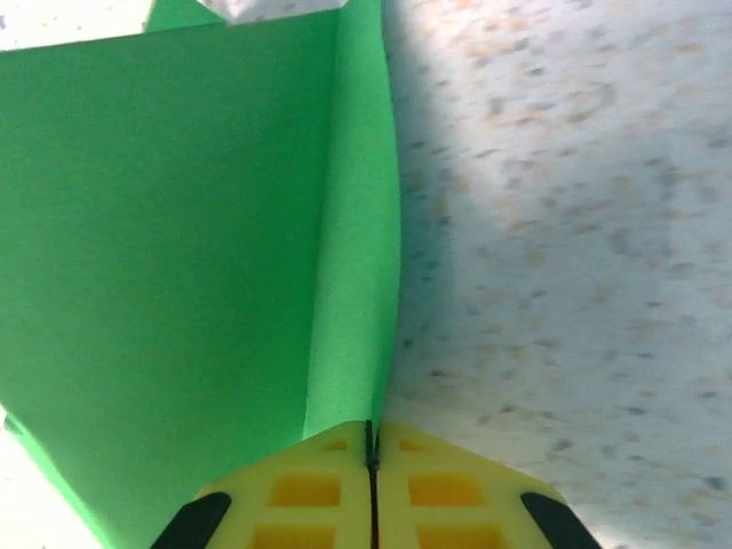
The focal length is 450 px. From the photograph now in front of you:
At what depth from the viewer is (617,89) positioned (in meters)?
0.078

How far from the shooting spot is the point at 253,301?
98 millimetres

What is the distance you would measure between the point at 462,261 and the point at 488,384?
27 mm

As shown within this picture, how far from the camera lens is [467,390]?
97 millimetres

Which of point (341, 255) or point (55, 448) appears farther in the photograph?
point (341, 255)

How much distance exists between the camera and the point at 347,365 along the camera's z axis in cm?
10.8

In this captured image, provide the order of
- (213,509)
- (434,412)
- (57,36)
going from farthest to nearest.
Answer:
(57,36) > (434,412) > (213,509)

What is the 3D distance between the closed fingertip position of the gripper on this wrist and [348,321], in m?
0.028

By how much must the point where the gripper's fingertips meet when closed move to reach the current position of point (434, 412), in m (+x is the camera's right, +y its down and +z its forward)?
(0.014, -0.004, 0.008)

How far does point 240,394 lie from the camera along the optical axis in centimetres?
10.3

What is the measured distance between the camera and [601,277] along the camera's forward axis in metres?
0.084

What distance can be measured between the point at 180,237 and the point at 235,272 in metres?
0.014

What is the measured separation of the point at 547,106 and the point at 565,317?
0.040 m

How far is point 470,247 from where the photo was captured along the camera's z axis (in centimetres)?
9.2

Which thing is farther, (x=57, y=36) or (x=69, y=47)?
(x=57, y=36)

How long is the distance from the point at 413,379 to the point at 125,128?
7.5 centimetres

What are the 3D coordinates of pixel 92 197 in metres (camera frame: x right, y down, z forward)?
(-0.045, -0.013, 0.072)

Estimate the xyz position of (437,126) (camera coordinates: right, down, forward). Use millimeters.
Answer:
(14, -31, 91)

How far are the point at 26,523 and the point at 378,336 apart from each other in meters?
0.183

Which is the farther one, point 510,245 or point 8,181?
point 510,245

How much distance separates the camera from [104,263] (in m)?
0.076

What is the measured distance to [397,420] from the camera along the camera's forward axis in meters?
0.105

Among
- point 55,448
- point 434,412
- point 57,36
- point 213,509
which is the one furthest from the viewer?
point 57,36

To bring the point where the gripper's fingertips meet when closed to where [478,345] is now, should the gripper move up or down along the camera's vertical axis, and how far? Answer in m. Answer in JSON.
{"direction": "up", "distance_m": 0.020}

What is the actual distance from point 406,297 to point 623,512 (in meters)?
0.061

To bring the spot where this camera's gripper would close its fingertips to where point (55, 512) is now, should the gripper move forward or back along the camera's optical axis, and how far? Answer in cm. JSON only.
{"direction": "forward", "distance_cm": 7.8}

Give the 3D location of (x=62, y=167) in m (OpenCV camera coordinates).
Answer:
(-0.047, -0.017, 0.069)
